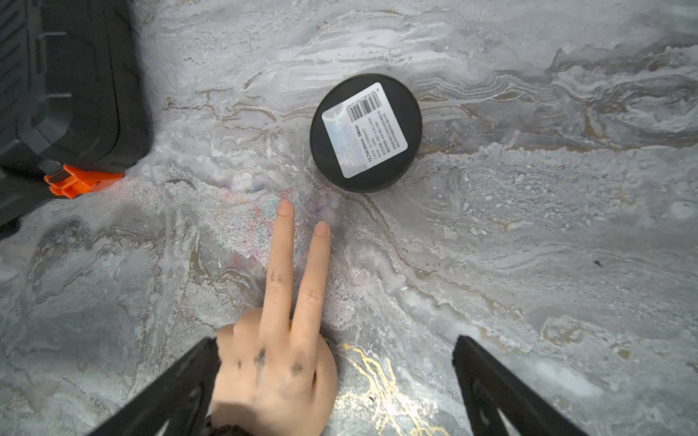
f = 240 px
how far left-right is the white label relative to the hand
Report lengths in m. Round it.

0.02m to the right

Quick one: depth of the white label, in m? Round it.

~0.18m

